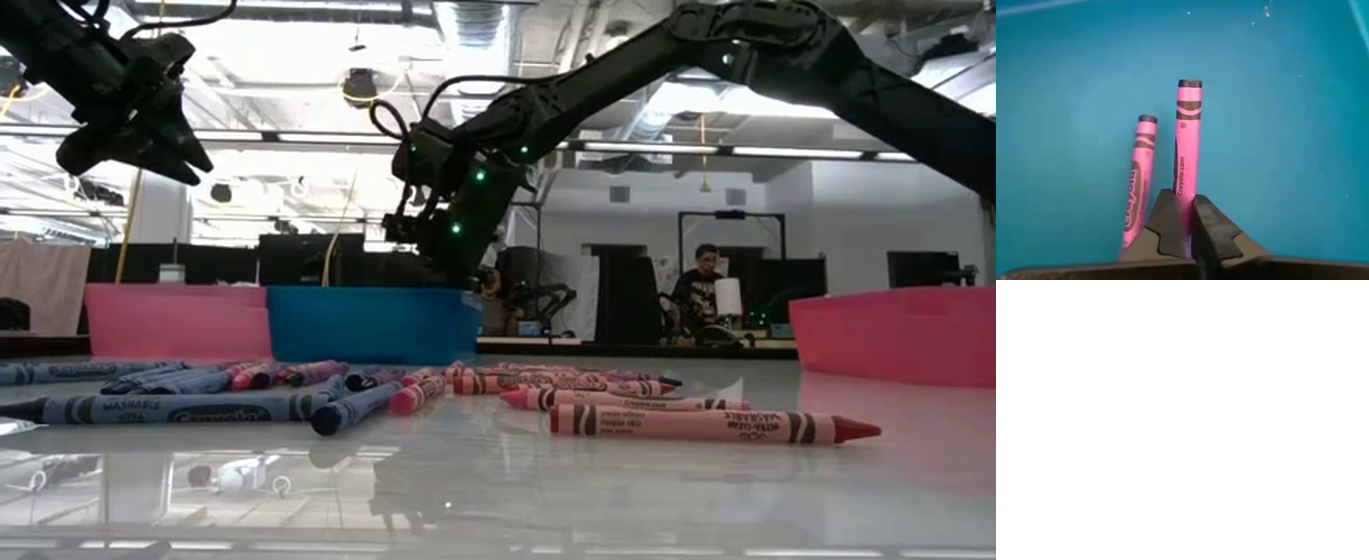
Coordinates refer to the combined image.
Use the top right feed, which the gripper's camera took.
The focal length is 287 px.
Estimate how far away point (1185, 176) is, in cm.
10.2
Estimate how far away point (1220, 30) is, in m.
0.16
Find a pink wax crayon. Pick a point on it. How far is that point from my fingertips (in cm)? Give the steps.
Where the fingertips would meet: at (1185, 209), depth ≈ 10.9 cm
Pink wax crayon: at (1183, 146), depth ≈ 10.3 cm
Forward = object depth − fingertip depth = 10.3 − 10.9 = -0.6 cm
Right of the fingertips ≈ -0.1 cm
Down from the fingertips ≈ -2.4 cm
Total distance = √(forward² + right² + down²) = √((-0.6)² + (-0.1)² + (-2.4)²) = 2.5 cm
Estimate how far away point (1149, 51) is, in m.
0.15
